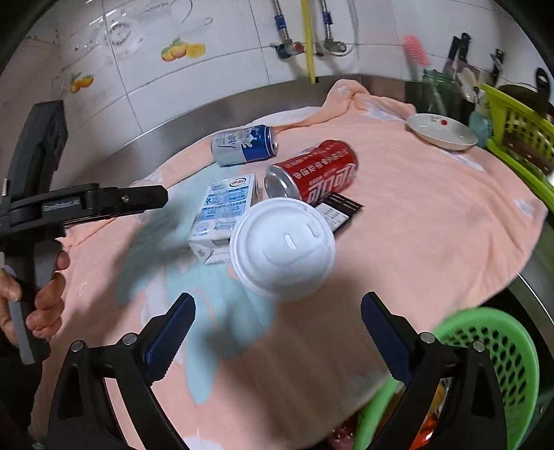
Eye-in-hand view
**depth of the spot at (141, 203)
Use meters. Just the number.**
0.136

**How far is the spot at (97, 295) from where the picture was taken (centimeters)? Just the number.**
22.2

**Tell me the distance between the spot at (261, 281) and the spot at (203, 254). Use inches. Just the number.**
3.1

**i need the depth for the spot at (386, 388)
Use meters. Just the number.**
0.130

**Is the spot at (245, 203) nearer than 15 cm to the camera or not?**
No.

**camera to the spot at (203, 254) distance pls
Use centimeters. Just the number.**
21.2

